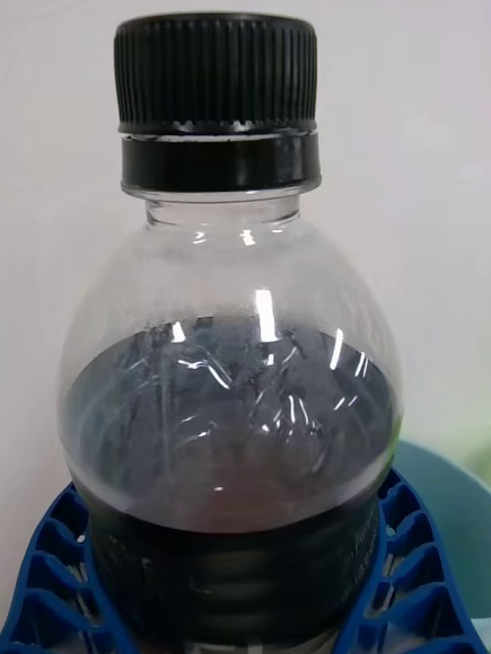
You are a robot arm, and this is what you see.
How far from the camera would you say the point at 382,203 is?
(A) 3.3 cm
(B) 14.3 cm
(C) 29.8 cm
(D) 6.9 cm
(C) 29.8 cm
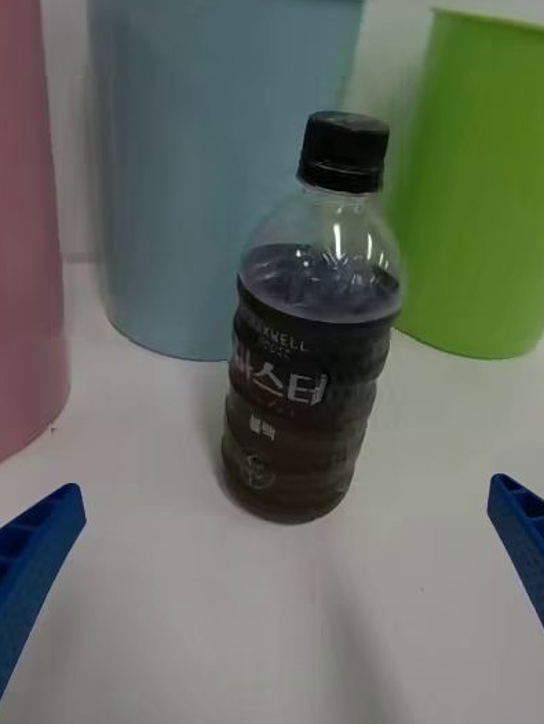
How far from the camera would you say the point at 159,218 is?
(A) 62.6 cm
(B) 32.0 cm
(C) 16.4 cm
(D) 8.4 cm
(B) 32.0 cm
